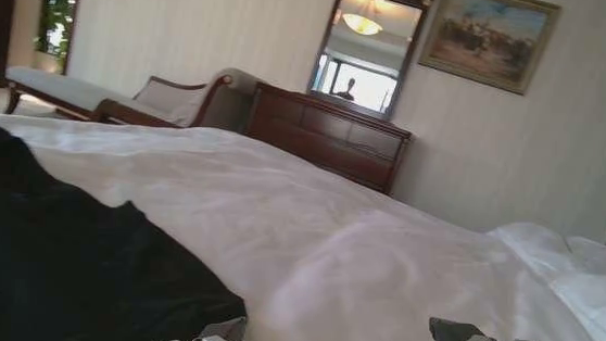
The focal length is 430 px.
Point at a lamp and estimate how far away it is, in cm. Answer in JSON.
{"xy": [358, 23], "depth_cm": 319.6}
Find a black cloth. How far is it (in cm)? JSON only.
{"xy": [83, 283], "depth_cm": 32.8}
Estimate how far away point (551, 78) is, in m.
2.96
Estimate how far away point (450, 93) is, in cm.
315.0
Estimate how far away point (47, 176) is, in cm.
47.2
